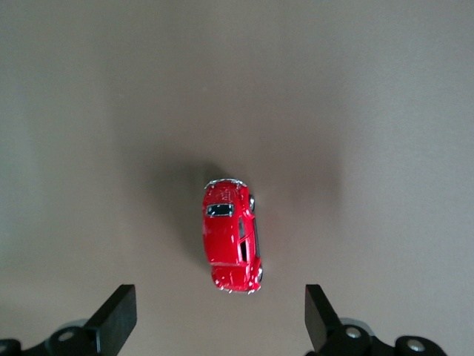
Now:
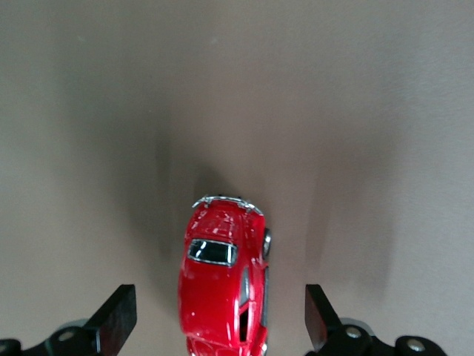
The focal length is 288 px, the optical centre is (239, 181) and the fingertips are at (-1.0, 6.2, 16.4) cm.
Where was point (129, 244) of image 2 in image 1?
[164, 221]
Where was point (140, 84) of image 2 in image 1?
[163, 120]
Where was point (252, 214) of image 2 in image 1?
[240, 186]
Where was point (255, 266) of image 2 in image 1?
[246, 216]
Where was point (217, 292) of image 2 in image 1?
[225, 232]
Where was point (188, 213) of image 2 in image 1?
[202, 193]
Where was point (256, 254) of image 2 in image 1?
[246, 209]
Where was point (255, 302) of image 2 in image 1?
[249, 237]
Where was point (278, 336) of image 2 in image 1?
[269, 263]
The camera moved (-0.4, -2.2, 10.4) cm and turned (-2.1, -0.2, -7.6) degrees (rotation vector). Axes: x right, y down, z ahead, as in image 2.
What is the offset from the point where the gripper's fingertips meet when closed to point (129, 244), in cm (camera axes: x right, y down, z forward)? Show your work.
Match in image 1: (164, 221)
Lens distortion: small
With the camera's turn undone = (164, 221) rotated by (2.1, 0.2, 7.6) degrees = (161, 200)
Shift in y = 200 − 244 = -44 px
Pixels from centre = 200 − 181 = 19 px
Depth = (focal length × move down − pixels from centre × move ahead) ÷ shift = (288 × (-2.2) − 19 × 10.4) ÷ (-44) = (-633.6 − 197.6) ÷ (-44) = -831.2 ÷ (-44) = 18.9 cm
Right of the camera = (x − centre x) × depth ÷ focal length = (129 − 239) × 18.9 ÷ 288 = -7.2 cm
Down from the camera = (y − centre y) × depth ÷ focal length = (244 − 181) × 18.9 ÷ 288 = 4.1 cm
From the fingertips = (right, down, depth) − fingertips = (-7.2, 4.1, 18.9) − (-1.0, 6.2, 16.4) = (-6.2, -2.1, 2.5) cm
Between the fingers? no
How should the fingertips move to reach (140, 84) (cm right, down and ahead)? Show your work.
Match in image 1: (163, 120)
Lens distortion: small
With the camera's turn undone = (163, 120) rotated by (2.1, 0.2, 7.6) degrees = (173, 99)
Shift in x = 173 − 140 = 33 px
Pixels from centre = 173 − 239 = -66 px
Depth = (focal length × move right − pixels from centre × move ahead) ÷ shift = (288 × (-0.4) − (-66) × 10.4) ÷ 33 = (-115.2 − (-686.4)) ÷ 33 = 571.2 ÷ 33 = 17.3 cm
Right of the camera = (x − centre x) × depth ÷ focal length = (140 − 239) × 17.3 ÷ 288 = -5.9 cm
Down from the camera = (y − centre y) × depth ÷ focal length = (84 − 181) × 17.3 ÷ 288 = -5.8 cm
From the fingertips = (right, down, depth) − fingertips = (-5.9, -5.8, 17.3) − (-1.0, 6.2, 16.4) = (-4.9, -12.0, 0.9) cm
Between the fingers? no
